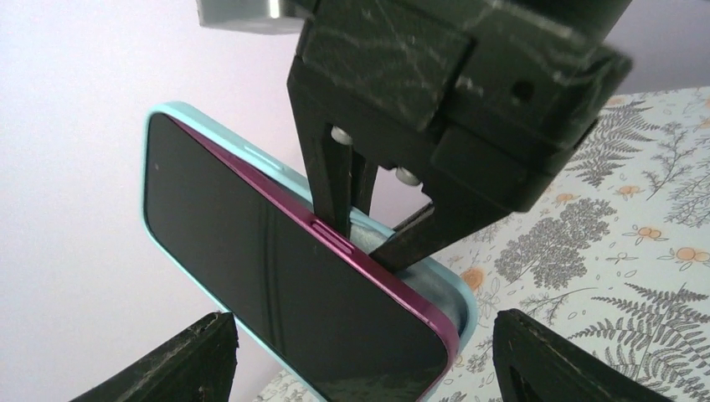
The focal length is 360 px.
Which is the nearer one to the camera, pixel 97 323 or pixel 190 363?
pixel 190 363

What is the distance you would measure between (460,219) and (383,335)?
0.167 ft

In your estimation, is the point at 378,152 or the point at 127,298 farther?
the point at 127,298

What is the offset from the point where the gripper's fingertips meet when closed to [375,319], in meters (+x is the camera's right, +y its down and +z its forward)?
(0.004, 0.004, 0.021)

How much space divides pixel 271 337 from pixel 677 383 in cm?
26.4

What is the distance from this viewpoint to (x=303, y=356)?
0.469 feet

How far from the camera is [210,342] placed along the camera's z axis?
80 millimetres

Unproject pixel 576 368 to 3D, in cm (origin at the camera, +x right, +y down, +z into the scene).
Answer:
(3.7, 2.9, 6.1)

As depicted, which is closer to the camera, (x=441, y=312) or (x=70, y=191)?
(x=441, y=312)

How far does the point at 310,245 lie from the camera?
0.120 metres

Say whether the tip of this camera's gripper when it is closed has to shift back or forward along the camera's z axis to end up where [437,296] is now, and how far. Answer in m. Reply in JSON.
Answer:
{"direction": "forward", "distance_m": 0.021}

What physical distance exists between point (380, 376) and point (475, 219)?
7.1 cm

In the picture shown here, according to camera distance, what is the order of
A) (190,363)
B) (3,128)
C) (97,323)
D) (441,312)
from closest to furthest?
(190,363)
(441,312)
(3,128)
(97,323)

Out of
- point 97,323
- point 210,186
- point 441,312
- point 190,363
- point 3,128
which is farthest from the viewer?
point 97,323

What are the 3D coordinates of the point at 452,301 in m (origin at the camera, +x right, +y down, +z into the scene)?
(0.031, 0.032, 0.116)

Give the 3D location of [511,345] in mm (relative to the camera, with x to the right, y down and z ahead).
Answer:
(36, 33, 83)

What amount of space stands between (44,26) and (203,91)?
0.133m

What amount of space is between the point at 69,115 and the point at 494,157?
1.309 feet

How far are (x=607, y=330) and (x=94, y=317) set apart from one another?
47.2 centimetres

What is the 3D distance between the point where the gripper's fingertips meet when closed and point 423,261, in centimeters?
3.4

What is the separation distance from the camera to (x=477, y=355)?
328 millimetres

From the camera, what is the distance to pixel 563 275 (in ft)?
1.105

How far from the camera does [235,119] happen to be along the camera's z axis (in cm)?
39.9

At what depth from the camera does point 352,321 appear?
12.2 centimetres

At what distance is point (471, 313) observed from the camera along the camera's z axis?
0.383ft

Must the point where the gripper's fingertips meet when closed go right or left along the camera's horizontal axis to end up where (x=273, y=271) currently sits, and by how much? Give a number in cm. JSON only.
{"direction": "left", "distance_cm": 3.3}

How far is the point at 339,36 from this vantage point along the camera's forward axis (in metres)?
0.062
